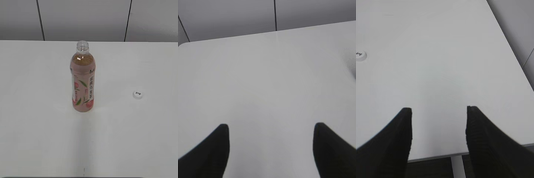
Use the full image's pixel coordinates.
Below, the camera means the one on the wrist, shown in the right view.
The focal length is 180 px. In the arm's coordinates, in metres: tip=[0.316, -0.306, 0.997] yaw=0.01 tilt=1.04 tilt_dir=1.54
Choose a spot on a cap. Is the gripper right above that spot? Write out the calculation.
Cap: at (360, 56)
Going straight down, the gripper lands at: (430, 175)
Error right in the image ≈ -0.171 m
Error up in the image ≈ 0.263 m
Image right, in the arm's axes = (cos(yaw), sin(yaw)) = (cos(0.01), sin(0.01)) = (1.000, 0.010)
Image up, in the arm's axes = (-sin(yaw), cos(yaw)) = (-0.010, 1.000)
Move = error right * image right + error up * image up = -0.171 * (1.000, 0.010) + 0.263 * (-0.010, 1.000) = (-0.174, 0.261) m
New position = tip + move = (0.316, -0.306) + (-0.174, 0.261) = (0.142, -0.045) m
Distance to move = sqrt((-0.174)^2 + 0.261^2) = 0.314 m
Lined up (within 0.02 m)? 0.314 >= 0.02, so no
